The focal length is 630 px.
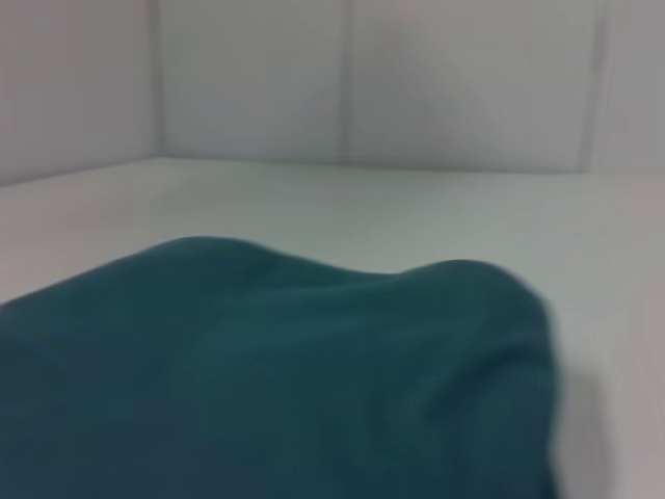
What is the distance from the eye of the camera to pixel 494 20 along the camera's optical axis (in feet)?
3.120

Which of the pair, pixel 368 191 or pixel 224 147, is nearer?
pixel 368 191

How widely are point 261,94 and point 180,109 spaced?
0.585ft

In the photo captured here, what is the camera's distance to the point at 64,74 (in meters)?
1.016

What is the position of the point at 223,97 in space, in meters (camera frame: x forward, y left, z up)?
(1.161, 0.210, 0.284)

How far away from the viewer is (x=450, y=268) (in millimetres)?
314

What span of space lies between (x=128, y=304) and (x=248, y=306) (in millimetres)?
60

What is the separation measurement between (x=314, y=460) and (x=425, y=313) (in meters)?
0.093

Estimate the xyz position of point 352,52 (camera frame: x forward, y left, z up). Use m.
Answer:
(1.048, -0.024, 0.330)

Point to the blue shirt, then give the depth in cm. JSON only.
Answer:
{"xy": [270, 374], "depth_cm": 25.9}

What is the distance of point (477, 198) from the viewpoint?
812 mm

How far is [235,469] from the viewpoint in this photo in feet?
0.718

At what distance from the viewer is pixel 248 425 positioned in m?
0.238

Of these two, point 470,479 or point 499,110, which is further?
point 499,110

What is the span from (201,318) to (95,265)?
272 mm

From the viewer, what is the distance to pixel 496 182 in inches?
36.38

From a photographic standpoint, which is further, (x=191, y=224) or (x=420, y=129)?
(x=420, y=129)

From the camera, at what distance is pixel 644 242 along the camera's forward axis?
589mm
